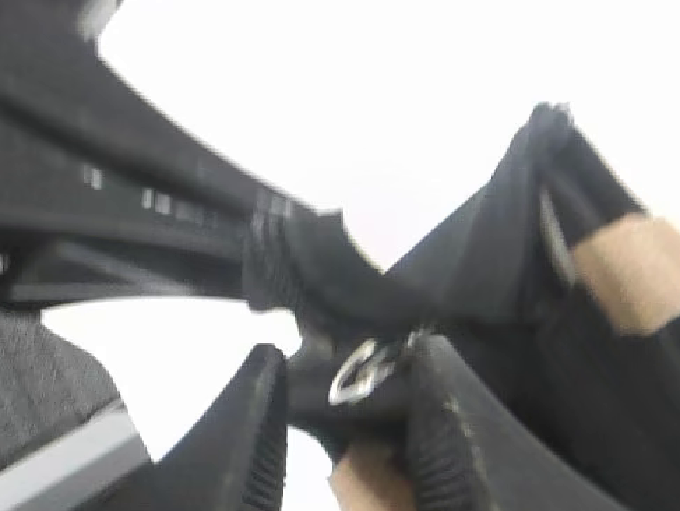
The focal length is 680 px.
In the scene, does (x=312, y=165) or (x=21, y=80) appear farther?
(x=312, y=165)

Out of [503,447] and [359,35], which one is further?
[359,35]

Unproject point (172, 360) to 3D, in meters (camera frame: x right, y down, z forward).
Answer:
(-0.094, 0.059, 0.390)

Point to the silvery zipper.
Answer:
[359,372]

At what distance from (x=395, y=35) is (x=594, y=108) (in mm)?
114

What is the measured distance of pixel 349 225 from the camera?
0.38 metres

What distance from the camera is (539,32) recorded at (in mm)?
366

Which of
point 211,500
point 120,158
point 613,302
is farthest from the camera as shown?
point 613,302

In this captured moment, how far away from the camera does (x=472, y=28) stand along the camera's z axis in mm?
374

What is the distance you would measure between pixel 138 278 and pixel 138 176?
2.3 centimetres

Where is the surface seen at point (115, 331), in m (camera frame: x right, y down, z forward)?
(-0.129, 0.044, 0.398)

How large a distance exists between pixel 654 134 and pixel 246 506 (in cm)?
33.0

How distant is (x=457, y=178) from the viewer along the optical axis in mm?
368

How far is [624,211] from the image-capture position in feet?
0.63

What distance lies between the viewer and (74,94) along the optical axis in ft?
0.48

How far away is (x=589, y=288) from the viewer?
184 mm

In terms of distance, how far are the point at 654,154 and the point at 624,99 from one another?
0.105ft

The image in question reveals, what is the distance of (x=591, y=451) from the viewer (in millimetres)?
183
